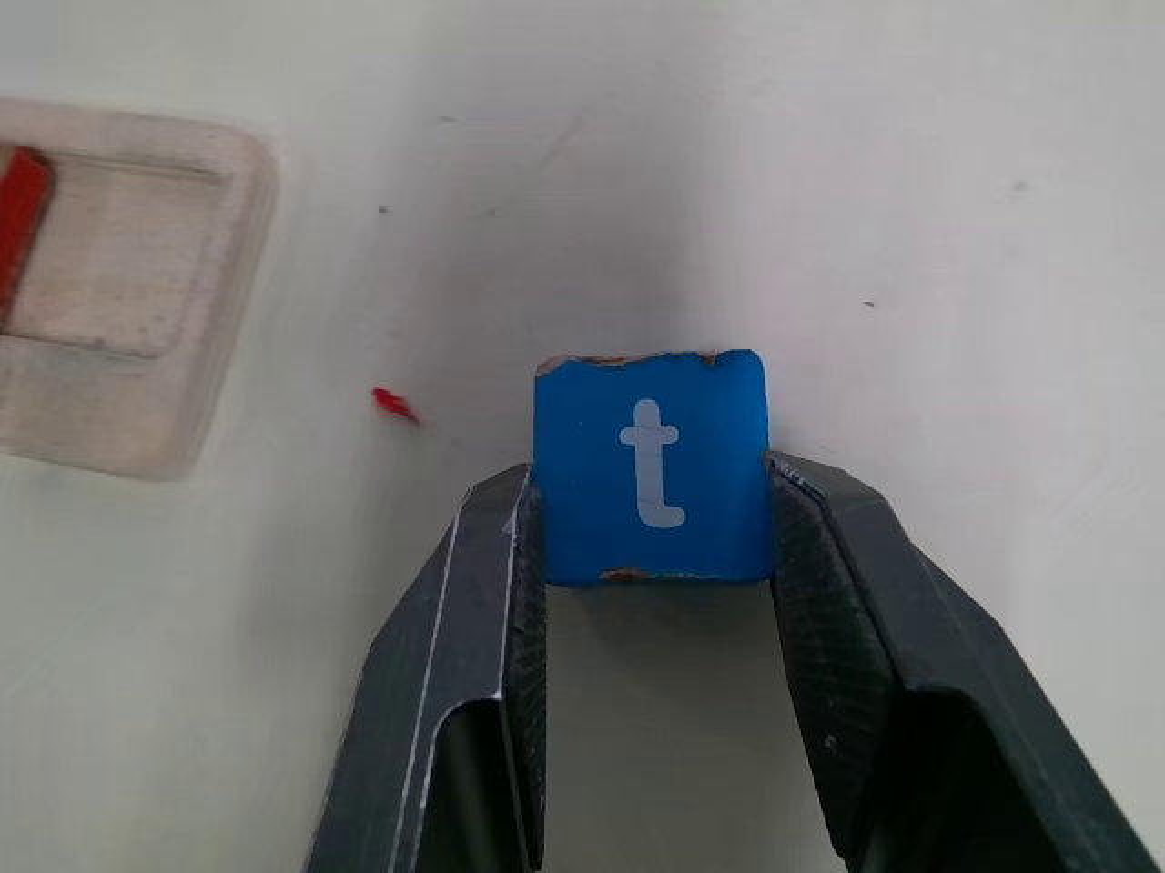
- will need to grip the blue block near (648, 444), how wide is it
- 3.0cm
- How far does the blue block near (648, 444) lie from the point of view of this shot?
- 9.7cm
